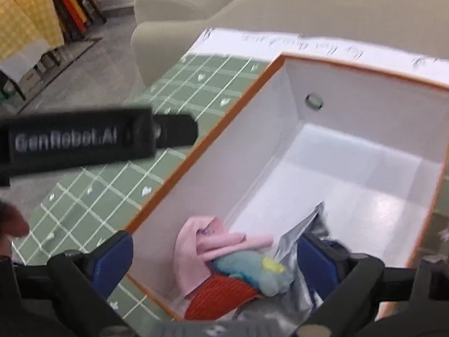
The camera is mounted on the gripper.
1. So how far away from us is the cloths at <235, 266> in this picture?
28.5 centimetres.
